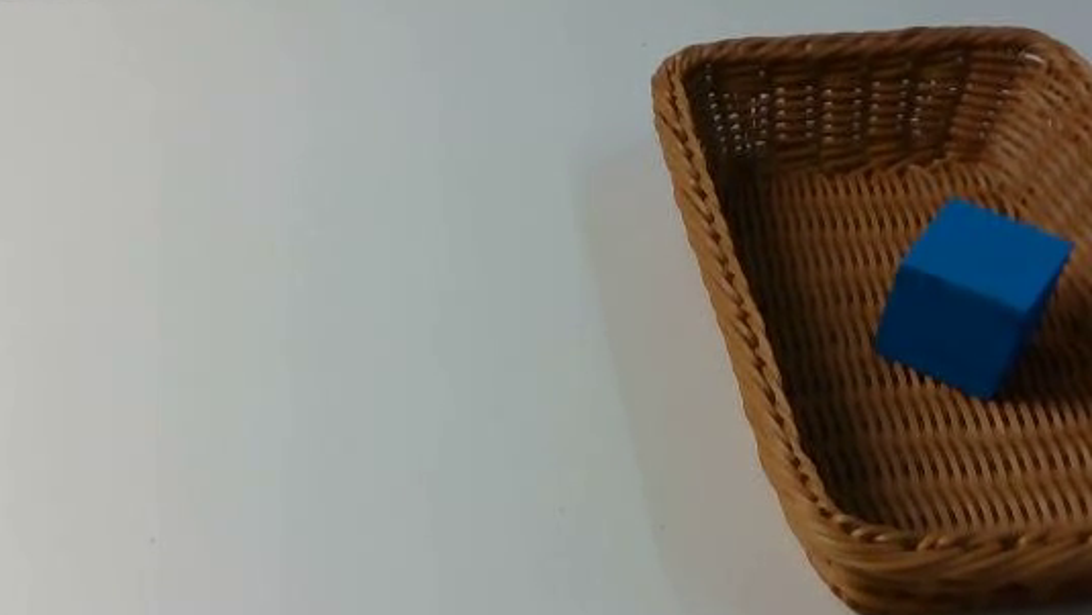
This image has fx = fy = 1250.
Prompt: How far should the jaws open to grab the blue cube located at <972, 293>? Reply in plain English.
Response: To fit around the blue cube located at <972, 293>, the fingers should spread 5.7 centimetres.

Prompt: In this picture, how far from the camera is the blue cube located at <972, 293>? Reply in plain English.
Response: From the viewpoint of this photo, the blue cube located at <972, 293> is 49.3 centimetres away.

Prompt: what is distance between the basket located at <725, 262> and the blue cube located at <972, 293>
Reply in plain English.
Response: The basket located at <725, 262> and the blue cube located at <972, 293> sit about 9.5 centimetres from each other.

